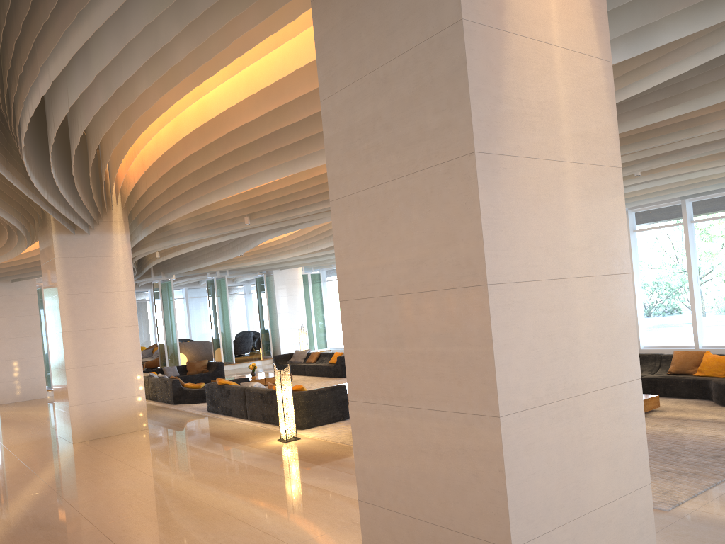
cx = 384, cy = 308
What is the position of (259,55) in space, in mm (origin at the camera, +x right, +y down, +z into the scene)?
(-1057, -2140, 5321)

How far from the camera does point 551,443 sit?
125 inches

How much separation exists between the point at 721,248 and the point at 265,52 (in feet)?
38.3

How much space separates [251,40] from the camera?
16.1ft

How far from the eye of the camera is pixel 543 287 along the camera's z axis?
3.20 m

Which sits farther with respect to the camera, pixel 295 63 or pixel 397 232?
pixel 295 63

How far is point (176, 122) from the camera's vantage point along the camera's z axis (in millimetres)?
7205

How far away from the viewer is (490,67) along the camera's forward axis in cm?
304

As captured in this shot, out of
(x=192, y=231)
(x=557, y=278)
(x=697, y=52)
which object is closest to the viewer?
(x=557, y=278)

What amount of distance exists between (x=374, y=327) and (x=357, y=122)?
1189 millimetres

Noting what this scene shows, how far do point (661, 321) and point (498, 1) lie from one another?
13110 millimetres

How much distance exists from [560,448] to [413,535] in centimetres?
98

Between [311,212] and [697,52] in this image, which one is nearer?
[697,52]

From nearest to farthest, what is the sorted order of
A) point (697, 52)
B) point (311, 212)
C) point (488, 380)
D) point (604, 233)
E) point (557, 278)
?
point (488, 380)
point (557, 278)
point (604, 233)
point (697, 52)
point (311, 212)

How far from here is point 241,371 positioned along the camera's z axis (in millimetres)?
21619

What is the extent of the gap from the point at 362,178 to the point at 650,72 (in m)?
3.25

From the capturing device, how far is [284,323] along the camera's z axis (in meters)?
23.9

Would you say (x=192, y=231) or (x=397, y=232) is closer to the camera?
(x=397, y=232)

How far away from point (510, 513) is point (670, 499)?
2.89m

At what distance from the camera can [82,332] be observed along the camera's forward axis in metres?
10.7

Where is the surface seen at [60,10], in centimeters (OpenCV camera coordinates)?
(-189, -174, 367)

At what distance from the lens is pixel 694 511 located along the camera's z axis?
4875mm

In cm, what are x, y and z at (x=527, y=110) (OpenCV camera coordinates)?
(73, -101, 320)
